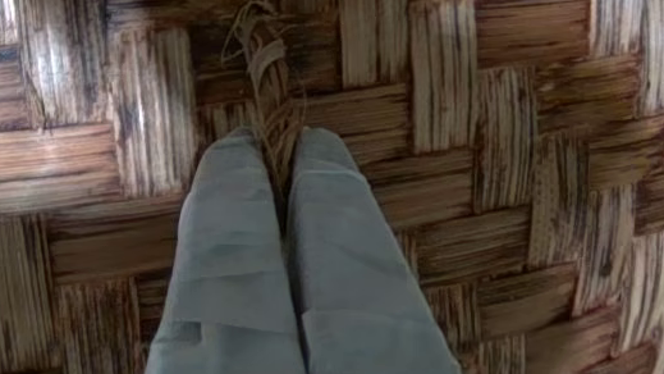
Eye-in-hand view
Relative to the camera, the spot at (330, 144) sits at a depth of 125 mm.
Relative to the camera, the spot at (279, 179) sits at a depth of 122 mm.
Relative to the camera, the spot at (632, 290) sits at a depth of 185 mm.
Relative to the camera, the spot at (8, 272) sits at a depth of 131 mm.
